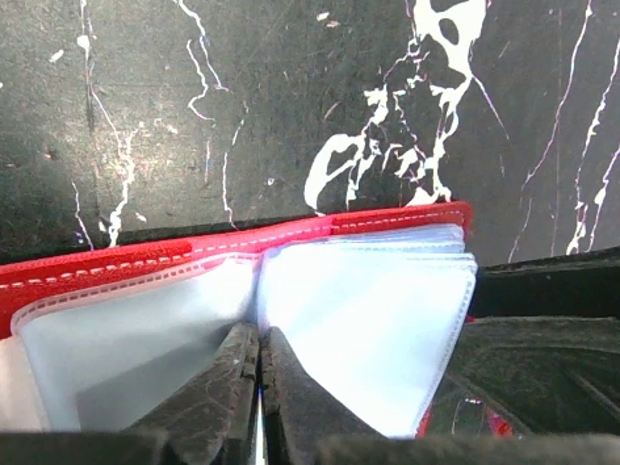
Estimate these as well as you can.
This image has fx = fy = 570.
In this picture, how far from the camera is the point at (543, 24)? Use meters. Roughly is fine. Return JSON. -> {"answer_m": 0.18}
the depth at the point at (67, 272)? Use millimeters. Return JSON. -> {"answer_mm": 109}
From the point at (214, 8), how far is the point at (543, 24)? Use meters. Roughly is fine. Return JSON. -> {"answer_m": 0.11}
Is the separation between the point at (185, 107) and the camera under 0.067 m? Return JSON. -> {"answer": false}
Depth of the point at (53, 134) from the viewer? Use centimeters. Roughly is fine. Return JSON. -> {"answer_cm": 10}
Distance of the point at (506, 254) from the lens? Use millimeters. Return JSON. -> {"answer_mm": 215}
